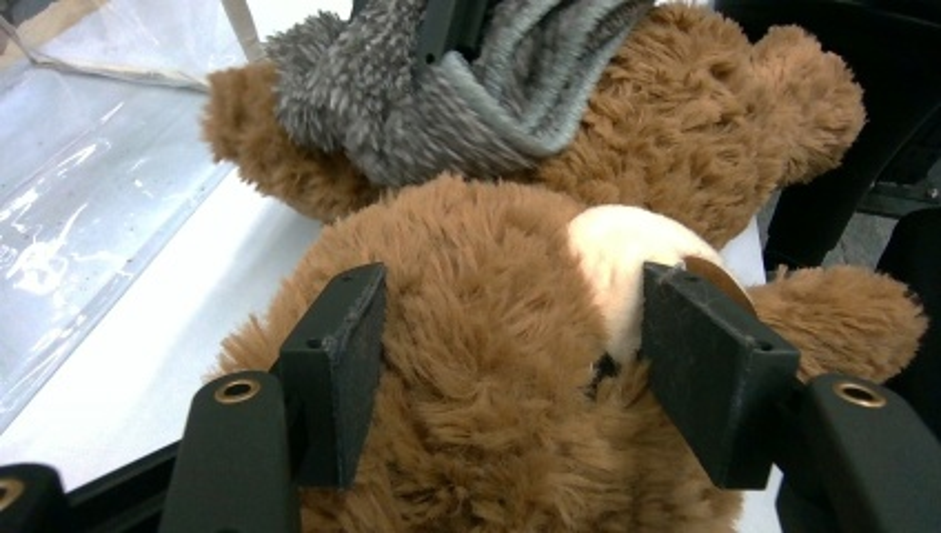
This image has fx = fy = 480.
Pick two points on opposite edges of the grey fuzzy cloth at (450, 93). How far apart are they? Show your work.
Physical size ≈ 10.8 cm
Opposite edges: (278, 93), (589, 93)
Size in the image = 589 − 278 = 311 px
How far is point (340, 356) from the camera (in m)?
0.069
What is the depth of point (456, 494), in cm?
8.5
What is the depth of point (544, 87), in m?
0.150
